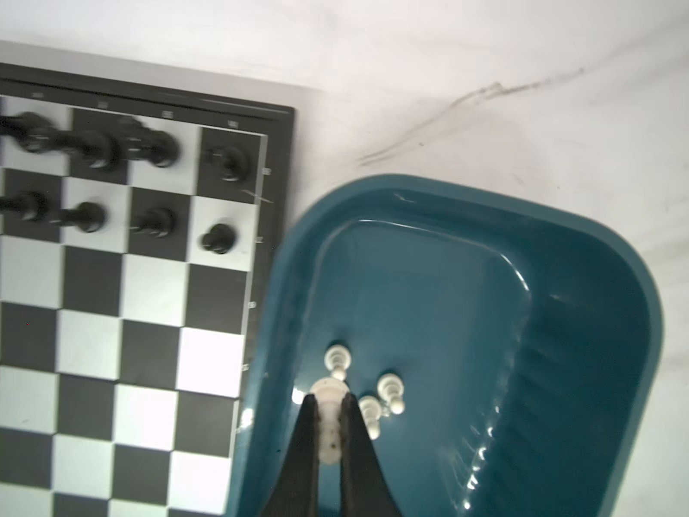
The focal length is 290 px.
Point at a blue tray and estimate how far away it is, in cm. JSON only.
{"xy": [573, 269], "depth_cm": 14.5}
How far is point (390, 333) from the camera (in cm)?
18.4
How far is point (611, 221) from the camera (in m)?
0.179
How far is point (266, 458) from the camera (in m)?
0.177
